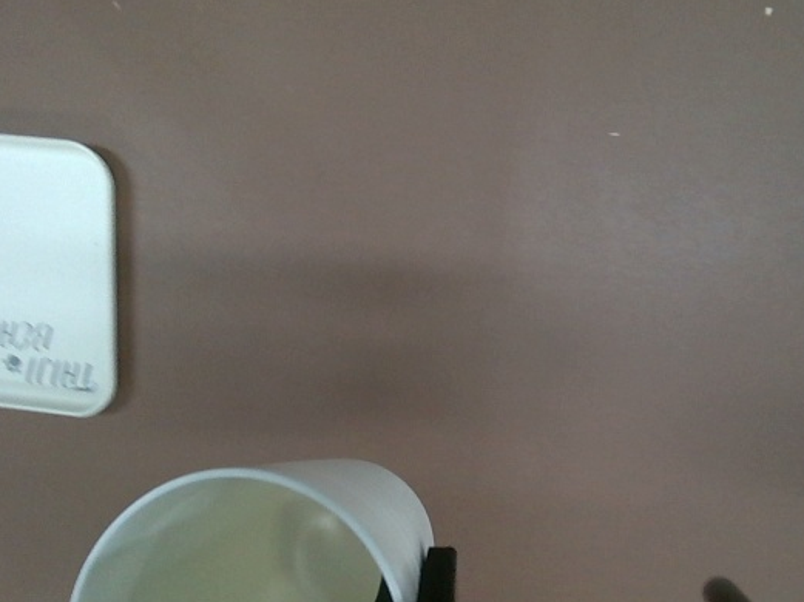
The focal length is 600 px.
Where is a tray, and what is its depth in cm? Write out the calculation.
Location: (33, 283)
Edges: (40, 138), (40, 411)
Size in the image = 411 - 138 = 273 px
True size ≈ 22.3 cm
Distance from the camera = focal length · true size / size in the image = 600 · 22.3 / 273 = 49.0 cm
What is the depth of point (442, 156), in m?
0.440
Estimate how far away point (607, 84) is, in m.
0.419
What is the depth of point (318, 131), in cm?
44.5
